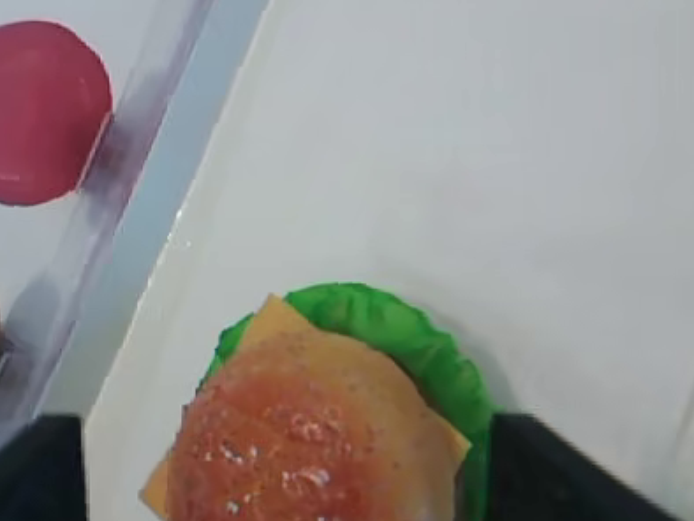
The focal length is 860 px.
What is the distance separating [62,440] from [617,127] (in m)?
0.245

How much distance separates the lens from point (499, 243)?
1.028 ft

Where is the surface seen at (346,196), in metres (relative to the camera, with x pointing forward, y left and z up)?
(0.343, 0.000, 0.025)

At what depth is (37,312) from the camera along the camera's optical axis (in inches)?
15.57

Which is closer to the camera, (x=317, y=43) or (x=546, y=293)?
(x=546, y=293)

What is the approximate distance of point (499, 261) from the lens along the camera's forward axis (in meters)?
0.312

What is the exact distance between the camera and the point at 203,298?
1.194 feet

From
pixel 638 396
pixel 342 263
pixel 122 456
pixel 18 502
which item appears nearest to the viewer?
pixel 18 502

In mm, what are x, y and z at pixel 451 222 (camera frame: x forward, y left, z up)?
(322, -39, 14)

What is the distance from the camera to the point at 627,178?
0.299 meters

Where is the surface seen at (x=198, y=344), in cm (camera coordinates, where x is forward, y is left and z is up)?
(36.2, 6.3, -3.6)

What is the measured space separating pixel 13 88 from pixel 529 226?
0.212 m

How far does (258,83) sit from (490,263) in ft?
0.431

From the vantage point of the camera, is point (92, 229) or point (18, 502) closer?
point (18, 502)

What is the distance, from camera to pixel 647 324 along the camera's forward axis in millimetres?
288

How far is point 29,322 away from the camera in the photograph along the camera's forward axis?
0.398m

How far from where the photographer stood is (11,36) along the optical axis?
34.2cm

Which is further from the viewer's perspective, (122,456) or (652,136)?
(122,456)

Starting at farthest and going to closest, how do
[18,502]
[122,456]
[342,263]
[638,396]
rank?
[122,456] > [342,263] > [638,396] > [18,502]

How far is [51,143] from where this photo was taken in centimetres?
36.9

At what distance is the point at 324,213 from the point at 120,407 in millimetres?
128

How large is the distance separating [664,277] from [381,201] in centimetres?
10.5

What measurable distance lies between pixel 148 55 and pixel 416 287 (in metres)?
0.164
